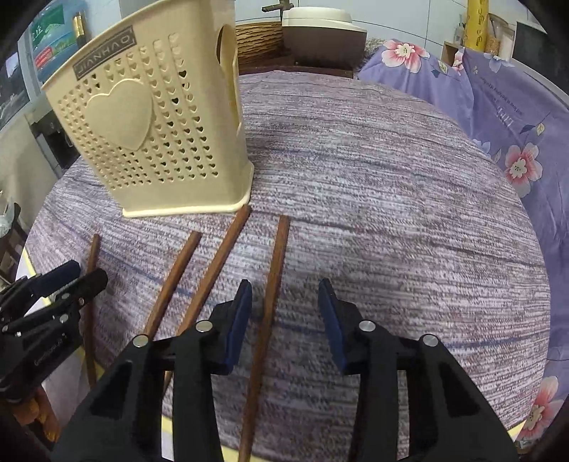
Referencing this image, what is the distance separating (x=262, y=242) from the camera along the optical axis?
0.490 feet

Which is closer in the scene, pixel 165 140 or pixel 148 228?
pixel 165 140

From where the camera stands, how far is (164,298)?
0.123 metres

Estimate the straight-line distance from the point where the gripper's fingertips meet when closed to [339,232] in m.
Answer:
0.055

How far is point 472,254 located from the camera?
0.129m

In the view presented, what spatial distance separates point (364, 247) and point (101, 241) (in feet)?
0.762

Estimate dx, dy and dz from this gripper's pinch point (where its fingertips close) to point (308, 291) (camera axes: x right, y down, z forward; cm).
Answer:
(1.3, 0.1, -0.2)

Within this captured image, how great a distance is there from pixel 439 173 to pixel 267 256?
0.645 ft

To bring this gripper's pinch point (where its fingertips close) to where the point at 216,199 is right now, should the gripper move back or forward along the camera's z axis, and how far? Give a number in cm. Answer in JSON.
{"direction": "forward", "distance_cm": 3.0}

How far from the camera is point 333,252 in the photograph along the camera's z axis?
14.2 cm

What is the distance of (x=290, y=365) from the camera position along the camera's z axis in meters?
0.102

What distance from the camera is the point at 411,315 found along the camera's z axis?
0.366 ft

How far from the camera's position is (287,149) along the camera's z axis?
0.697ft

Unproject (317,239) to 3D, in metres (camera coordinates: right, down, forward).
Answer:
(0.022, 0.007, 0.149)

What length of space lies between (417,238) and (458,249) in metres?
0.041

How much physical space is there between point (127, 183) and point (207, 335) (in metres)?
0.147

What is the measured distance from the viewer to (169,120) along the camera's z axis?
0.329 feet

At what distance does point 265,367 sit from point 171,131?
145mm

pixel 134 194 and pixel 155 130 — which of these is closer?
pixel 155 130

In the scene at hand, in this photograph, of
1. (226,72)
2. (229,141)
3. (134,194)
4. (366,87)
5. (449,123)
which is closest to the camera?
(226,72)

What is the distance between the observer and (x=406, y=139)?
223 millimetres

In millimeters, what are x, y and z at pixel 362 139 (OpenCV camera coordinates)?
(88, -102, 221)

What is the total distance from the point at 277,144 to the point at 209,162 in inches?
4.29

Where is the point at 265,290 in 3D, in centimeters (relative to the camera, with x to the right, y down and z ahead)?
(-1.2, 3.6, 12.8)

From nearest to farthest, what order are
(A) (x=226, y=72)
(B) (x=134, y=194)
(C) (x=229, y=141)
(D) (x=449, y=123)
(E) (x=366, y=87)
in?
(A) (x=226, y=72) < (C) (x=229, y=141) < (B) (x=134, y=194) < (D) (x=449, y=123) < (E) (x=366, y=87)

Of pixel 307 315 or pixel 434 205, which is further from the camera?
pixel 434 205

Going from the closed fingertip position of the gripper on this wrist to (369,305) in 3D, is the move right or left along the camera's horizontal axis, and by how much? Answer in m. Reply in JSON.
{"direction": "right", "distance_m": 0.050}
